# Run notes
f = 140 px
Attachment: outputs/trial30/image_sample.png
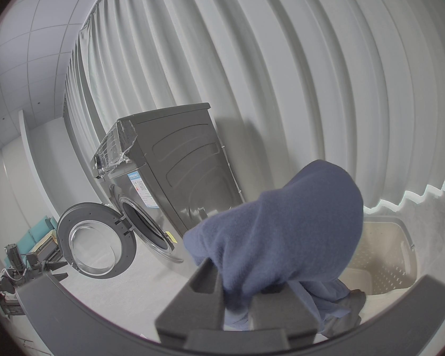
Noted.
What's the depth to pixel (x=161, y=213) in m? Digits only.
0.337
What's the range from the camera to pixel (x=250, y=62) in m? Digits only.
0.507
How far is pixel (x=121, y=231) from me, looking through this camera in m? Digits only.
0.614
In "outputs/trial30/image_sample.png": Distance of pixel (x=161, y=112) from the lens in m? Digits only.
0.354
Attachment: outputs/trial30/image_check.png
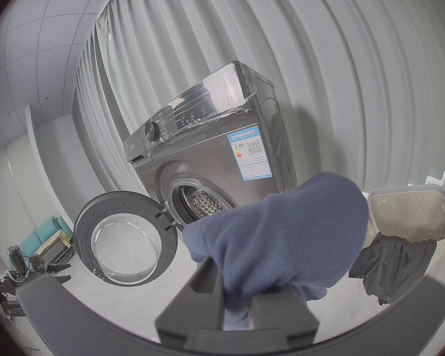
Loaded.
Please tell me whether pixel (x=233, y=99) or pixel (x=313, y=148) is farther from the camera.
pixel (x=313, y=148)
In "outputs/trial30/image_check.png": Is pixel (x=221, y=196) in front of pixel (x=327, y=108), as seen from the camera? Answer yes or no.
yes
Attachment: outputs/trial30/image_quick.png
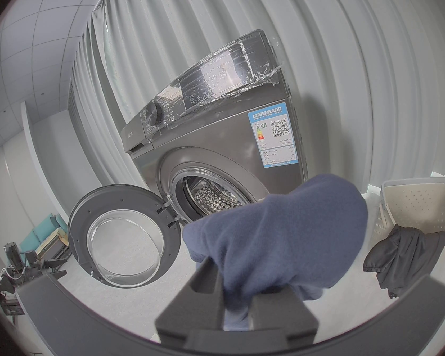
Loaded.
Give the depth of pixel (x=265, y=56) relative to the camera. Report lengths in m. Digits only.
0.148
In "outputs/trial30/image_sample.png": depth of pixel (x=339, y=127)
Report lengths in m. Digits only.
0.476
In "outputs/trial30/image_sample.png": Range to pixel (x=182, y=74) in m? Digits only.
0.669
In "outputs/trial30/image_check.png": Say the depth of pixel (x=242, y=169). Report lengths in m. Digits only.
0.290
